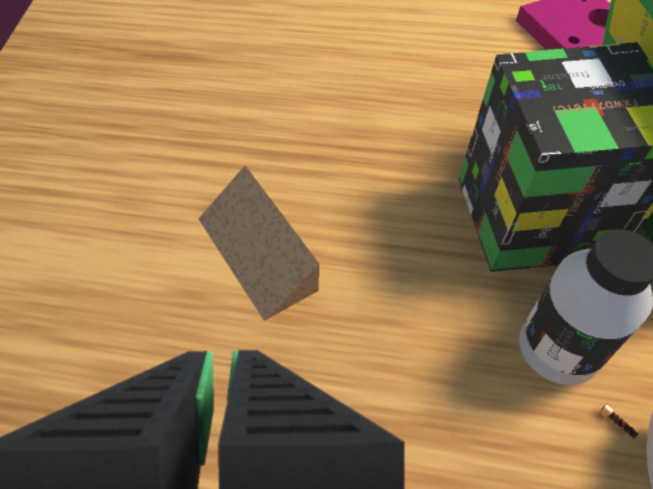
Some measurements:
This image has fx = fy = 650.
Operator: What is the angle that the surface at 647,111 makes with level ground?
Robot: Approximately 0°.
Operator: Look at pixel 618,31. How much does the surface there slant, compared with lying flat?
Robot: Approximately 77°.
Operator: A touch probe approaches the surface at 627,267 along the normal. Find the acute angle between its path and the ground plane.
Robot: Approximately 90°.
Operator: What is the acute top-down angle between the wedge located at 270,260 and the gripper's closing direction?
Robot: Approximately 61°.
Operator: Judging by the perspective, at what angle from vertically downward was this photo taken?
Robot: Approximately 33°.
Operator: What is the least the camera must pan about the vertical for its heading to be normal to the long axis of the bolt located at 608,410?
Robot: Approximately 47°.
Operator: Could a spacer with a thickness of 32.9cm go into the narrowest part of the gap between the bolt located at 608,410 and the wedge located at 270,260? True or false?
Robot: False.
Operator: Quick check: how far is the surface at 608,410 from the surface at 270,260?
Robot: Approximately 21.2cm.
